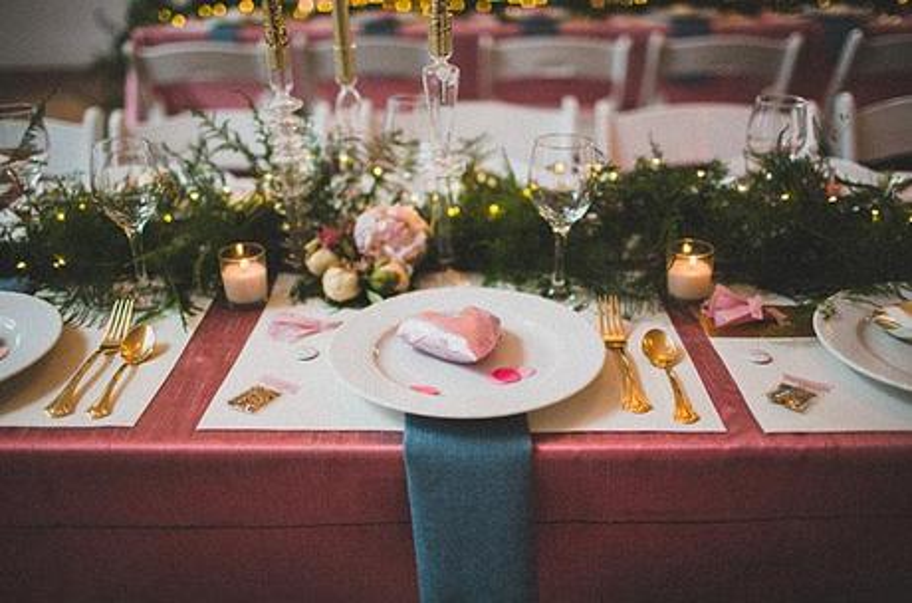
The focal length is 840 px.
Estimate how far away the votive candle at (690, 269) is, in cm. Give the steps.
Edge pixels: (690, 238), (690, 302)
Actual size across the line of sight ~ 9.1 cm
Size in the image = 302 - 238 = 64 px
Distance from the camera = focal length * actual size / size in the image = 840 * 9.1 / 64 = 119.4 cm
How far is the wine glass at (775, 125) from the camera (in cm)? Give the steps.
Edge pixels: (759, 95), (759, 163)
Actual size across the line of sight ~ 11.3 cm
Size in the image = 163 - 95 = 68 px
Distance from the camera = focal length * actual size / size in the image = 840 * 11.3 / 68 = 139.6 cm
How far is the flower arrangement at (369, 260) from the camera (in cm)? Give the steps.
Edge pixels: (296, 284), (428, 242)
Actual size across the line of sight ~ 19.9 cm
Size in the image = sqrt((428 - 296)**2 + (284 - 242)**2) = 139 px
Distance from the camera = focal length * actual size / size in the image = 840 * 19.9 / 139 = 120.3 cm
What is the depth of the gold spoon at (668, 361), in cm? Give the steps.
Edge pixels: (651, 328), (696, 422)
Actual size across the line of sight ~ 13.4 cm
Size in the image = sqrt((696 - 651)**2 + (422 - 328)**2) = 104 px
Distance from the camera = focal length * actual size / size in the image = 840 * 13.4 / 104 = 108.2 cm
